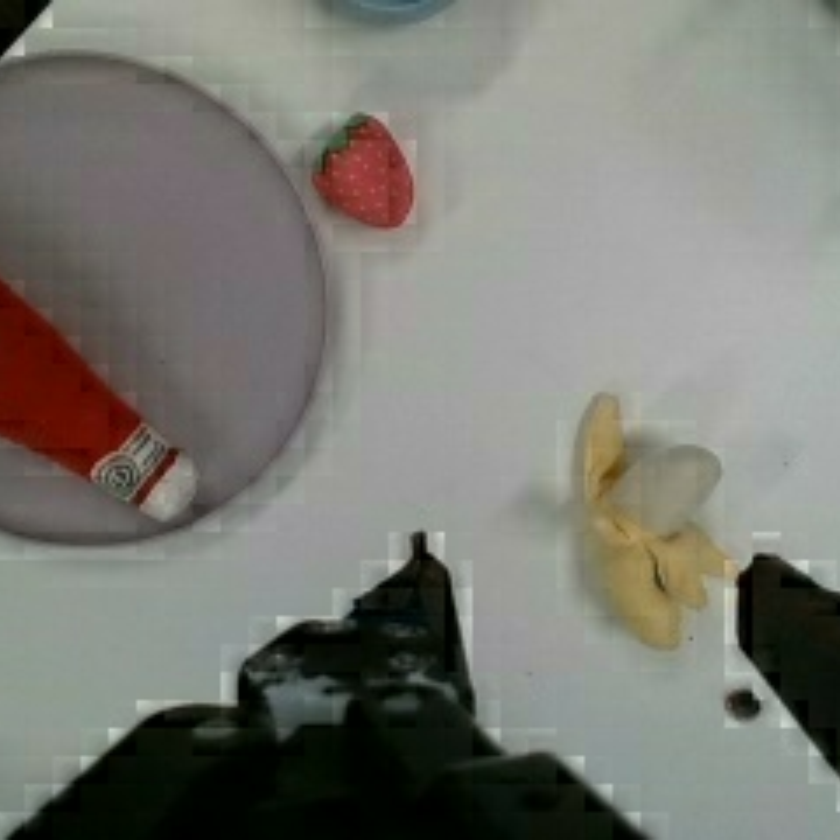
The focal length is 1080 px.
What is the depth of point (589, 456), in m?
0.55
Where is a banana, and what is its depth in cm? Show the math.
Position in the image: (645, 533)
Opposite edges: (578, 527), (693, 515)
Span in pixels = √((693 − 578)² + (527 − 515)²) = 116 px
True span ≈ 5.7 cm
Depth = focal length × true span ÷ span in pixels = 1080 × 5.7 ÷ 116 = 53.1 cm
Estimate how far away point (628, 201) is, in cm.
55.3
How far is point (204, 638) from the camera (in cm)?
54.7
